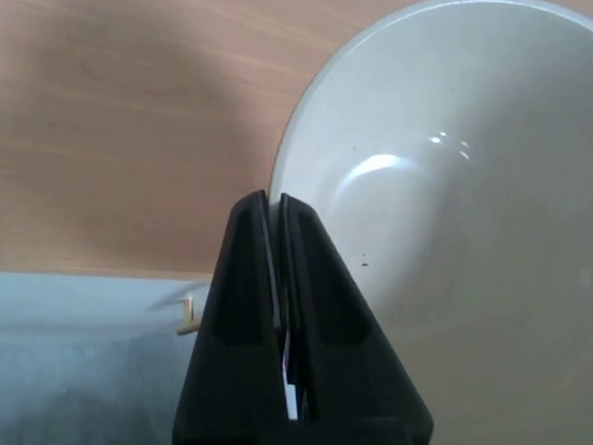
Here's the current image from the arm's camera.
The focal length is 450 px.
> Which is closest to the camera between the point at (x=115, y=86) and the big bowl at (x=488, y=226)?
The big bowl at (x=488, y=226).
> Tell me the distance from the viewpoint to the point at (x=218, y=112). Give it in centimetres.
25.0 centimetres.
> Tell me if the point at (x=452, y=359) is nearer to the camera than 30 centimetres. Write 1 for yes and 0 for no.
1
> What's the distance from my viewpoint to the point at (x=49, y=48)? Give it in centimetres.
20.7 centimetres.
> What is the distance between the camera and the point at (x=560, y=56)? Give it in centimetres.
15.0 centimetres.
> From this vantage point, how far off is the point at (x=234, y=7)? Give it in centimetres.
26.7 centimetres.
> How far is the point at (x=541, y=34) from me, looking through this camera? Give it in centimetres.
14.4 centimetres.
